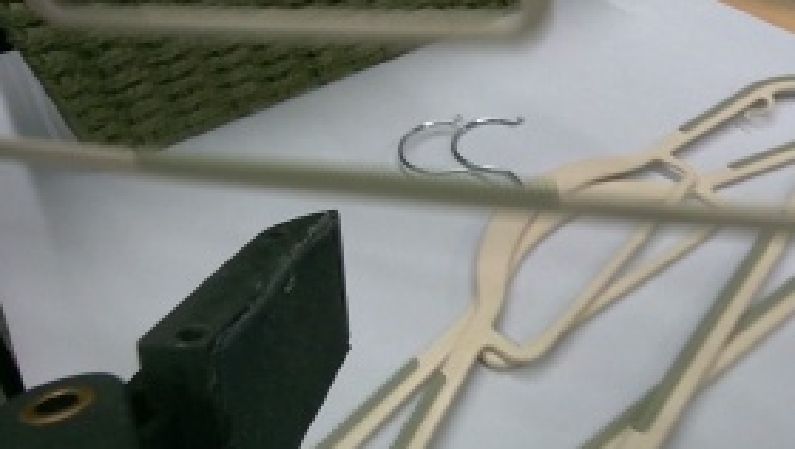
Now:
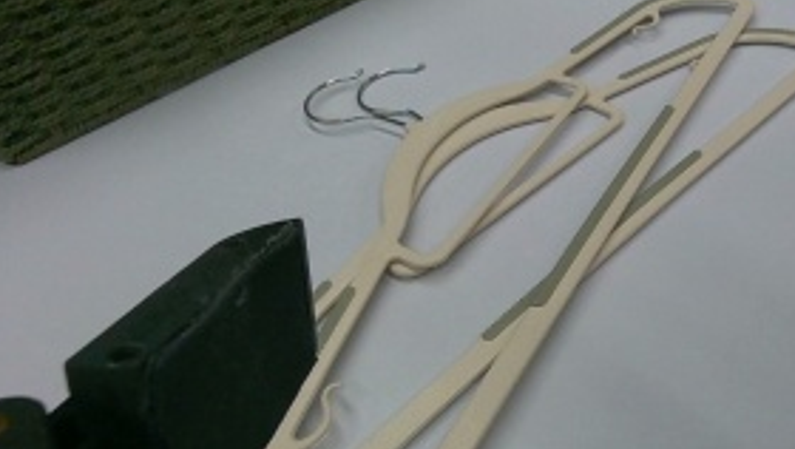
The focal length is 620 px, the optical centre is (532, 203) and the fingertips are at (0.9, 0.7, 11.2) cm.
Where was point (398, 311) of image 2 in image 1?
[489, 406]
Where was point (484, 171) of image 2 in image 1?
[584, 255]
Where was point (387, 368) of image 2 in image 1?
out of view
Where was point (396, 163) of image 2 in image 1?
[492, 231]
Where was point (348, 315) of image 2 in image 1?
[437, 407]
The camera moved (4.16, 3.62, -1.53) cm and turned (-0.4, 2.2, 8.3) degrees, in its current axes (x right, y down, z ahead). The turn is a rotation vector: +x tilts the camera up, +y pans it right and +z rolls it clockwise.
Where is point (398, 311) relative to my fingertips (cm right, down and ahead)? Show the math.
Match in image 1: (489, 406)
Lens distortion: small
Corrected for the turn = (489, 406) rotated by (0.4, -2.2, -8.3) degrees = (495, 408)
Disparity in x = 495 - 398 = 97 px
Pixels from centre = 495 - 532 = -37 px
Depth = (focal length × move right - pixels from centre × move ahead) / disparity = (620 × 4.16 - (-37) × (-1.53)) / 97 = (2579.2 - 56.61) / 97 = 2522.59 / 97 = 26.0 cm
Right of the camera = (x - centre x) × depth / focal length = (398 - 532) × 26.0 / 620 = -5.6 cm
Down from the camera = (y - centre y) × depth / focal length = (311 - 203) × 26.0 / 620 = 4.5 cm
Offset = (right, down, depth) - fingertips = (-5.6, 4.5, 26.0) - (0.9, 0.7, 11.2) = (-6.5, 3.8, 14.8) cm
If I closed now, would that point be between the fingertips? no
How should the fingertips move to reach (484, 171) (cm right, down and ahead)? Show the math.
Match in image 1: (584, 255)
Lens distortion: small
Corrected for the turn = (584, 255) rotated by (0.4, -2.2, -8.3) degrees = (567, 244)
Disparity in x = 567 - 484 = 83 px
Pixels from centre = 567 - 532 = 35 px
Depth = (focal length × move right - pixels from centre × move ahead) / disparity = (620 × 4.16 - 35 × (-1.53)) / 83 = (2579.2 - (-53.55)) / 83 = 2632.75 / 83 = 31.7 cm
Right of the camera = (x - centre x) × depth / focal length = (484 - 532) × 31.7 / 620 = -2.5 cm
Down from the camera = (y - centre y) × depth / focal length = (171 - 203) × 31.7 / 620 = -1.6 cm
Offset = (right, down, depth) - fingertips = (-2.5, -1.6, 31.7) - (0.9, 0.7, 11.2) = (-3.4, -2.3, 20.5) cm
If I closed now, would that point be between the fingertips? no
